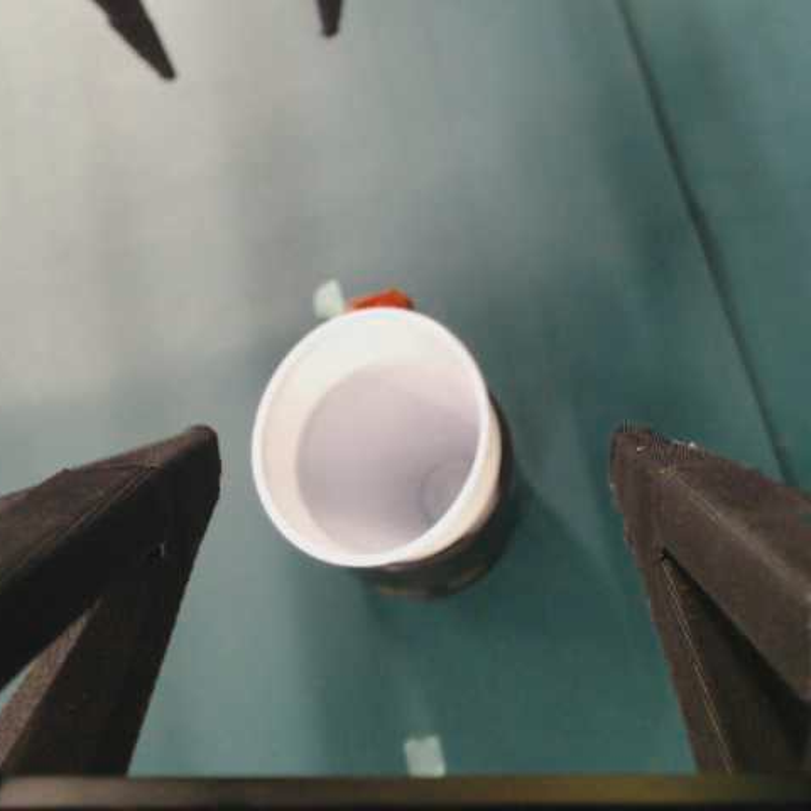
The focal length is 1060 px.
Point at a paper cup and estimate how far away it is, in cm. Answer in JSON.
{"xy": [379, 451], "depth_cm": 37.5}
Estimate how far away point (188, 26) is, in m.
0.49
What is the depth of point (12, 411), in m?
0.44
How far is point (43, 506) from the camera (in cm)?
8.5
